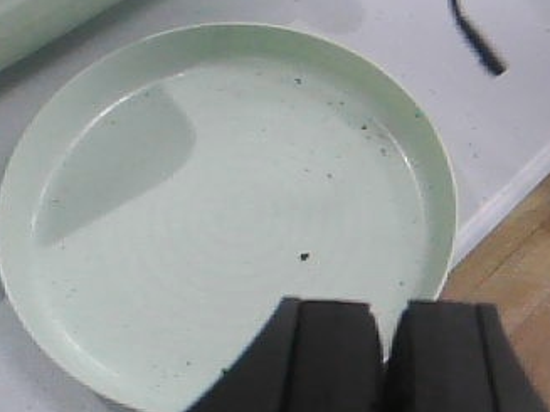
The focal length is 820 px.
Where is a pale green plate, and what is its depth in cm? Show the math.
Position in the image: (217, 172)
Endpoints: (4, 280), (434, 133)
Size in the image = sqrt((434 - 4)^2 + (280 - 133)^2) = 454 px
Actual size: about 18.2 cm
Distance from the camera = focal length * actual size / size in the image = 820 * 18.2 / 454 = 32.9 cm
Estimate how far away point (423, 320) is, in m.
0.102
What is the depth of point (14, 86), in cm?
37.6
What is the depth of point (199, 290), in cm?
33.1
